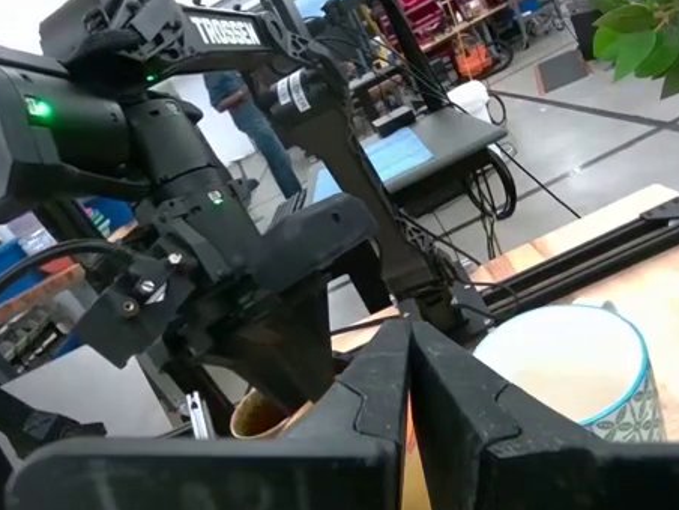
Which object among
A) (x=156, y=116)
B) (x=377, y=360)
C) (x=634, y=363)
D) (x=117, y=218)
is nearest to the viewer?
(x=377, y=360)

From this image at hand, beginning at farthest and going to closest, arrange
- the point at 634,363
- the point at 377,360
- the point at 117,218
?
the point at 117,218 → the point at 634,363 → the point at 377,360

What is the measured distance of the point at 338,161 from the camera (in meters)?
0.54

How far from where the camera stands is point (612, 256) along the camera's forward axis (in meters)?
0.66

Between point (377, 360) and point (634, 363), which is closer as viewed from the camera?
point (377, 360)

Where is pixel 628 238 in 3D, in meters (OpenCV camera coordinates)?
(0.417, -0.024, 0.683)

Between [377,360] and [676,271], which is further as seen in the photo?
[676,271]

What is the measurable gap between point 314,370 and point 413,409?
0.18m

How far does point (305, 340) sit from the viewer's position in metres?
0.26

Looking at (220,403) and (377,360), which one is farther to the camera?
(220,403)

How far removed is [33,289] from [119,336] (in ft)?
7.94

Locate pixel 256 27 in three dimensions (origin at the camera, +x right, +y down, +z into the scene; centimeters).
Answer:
(-6.6, -18.0, 39.3)

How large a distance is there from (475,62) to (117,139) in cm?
574.0

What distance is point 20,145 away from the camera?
19.2 cm

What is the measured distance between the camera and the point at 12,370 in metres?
2.46

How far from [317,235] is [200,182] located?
80 millimetres

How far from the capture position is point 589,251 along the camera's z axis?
69.3 cm

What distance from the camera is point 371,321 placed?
839 mm

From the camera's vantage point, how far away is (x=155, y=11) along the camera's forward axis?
9.78 inches

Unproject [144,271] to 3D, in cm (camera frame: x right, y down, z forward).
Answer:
(-8.8, 0.8, 22.6)

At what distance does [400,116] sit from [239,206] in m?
1.34

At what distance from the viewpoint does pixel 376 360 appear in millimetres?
82

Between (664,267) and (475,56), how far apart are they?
531.6 centimetres
